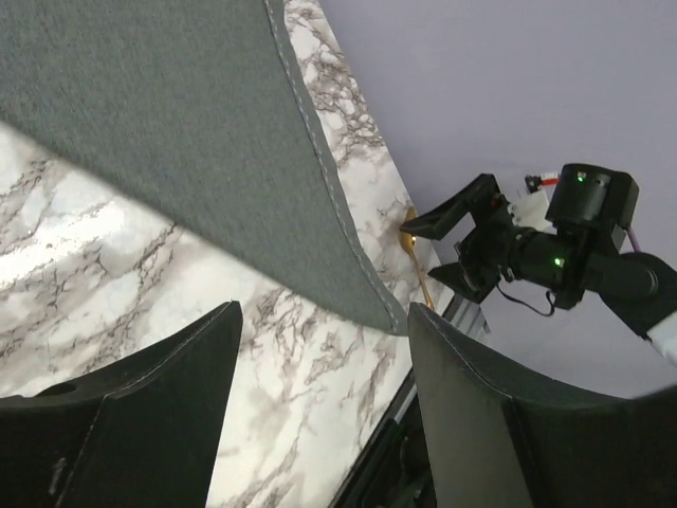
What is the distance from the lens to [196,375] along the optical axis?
0.340ft

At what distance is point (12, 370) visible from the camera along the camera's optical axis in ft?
0.84

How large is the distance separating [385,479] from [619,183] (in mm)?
399

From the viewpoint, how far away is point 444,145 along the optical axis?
60.5 centimetres

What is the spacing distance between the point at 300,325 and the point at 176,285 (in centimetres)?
14.1

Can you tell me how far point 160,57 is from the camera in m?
0.37

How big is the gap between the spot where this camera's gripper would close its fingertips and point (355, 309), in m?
0.34

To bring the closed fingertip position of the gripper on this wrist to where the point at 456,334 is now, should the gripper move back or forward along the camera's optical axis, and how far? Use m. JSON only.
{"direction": "back", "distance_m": 0.039}

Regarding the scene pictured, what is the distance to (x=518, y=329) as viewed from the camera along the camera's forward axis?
0.71 m

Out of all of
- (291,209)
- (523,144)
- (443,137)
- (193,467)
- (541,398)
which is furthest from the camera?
(443,137)

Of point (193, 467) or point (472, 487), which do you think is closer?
point (472, 487)

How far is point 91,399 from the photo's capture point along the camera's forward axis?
6.5 centimetres

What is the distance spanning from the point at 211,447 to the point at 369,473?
1.302ft

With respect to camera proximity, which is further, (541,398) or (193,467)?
(193,467)

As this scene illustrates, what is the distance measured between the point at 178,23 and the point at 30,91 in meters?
0.16

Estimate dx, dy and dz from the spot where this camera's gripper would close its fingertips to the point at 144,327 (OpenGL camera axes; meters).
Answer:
(-0.147, -0.034, -0.171)

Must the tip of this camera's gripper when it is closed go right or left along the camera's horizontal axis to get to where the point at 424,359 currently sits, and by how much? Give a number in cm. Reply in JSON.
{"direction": "right", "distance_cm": 3.1}

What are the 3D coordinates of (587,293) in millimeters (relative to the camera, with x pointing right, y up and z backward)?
(371, -52, -619)

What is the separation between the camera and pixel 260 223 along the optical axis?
1.370 feet

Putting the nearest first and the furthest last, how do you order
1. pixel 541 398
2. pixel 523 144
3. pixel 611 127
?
pixel 541 398 < pixel 611 127 < pixel 523 144

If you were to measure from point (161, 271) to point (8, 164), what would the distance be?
12.3cm

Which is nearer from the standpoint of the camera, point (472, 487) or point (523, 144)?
point (472, 487)

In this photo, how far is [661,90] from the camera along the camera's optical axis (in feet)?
1.49

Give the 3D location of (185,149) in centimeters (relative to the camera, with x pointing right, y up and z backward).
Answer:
(-14.0, 9.8, -37.0)

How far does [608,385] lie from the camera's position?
67.6 cm

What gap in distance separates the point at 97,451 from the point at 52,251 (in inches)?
10.89

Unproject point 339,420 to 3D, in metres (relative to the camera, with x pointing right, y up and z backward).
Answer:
(-0.003, -0.177, -0.452)
